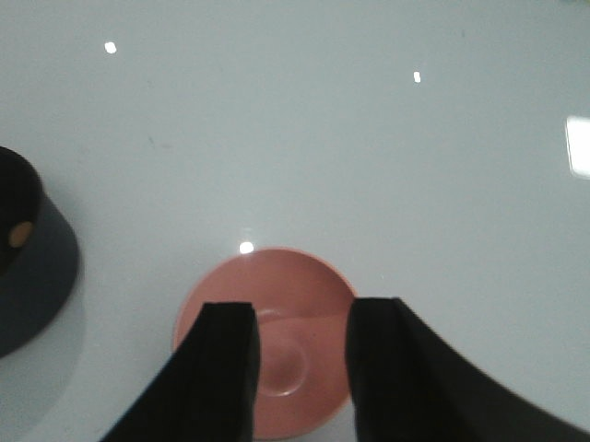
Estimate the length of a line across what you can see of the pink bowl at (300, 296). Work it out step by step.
Actual size ≈ 13.3 cm
Edges: (218, 267), (342, 404)
Apparent size = √((342 − 218)² + (404 − 267)²) = 185 px
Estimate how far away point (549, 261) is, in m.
0.404
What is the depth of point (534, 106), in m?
0.523
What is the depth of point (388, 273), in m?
0.402
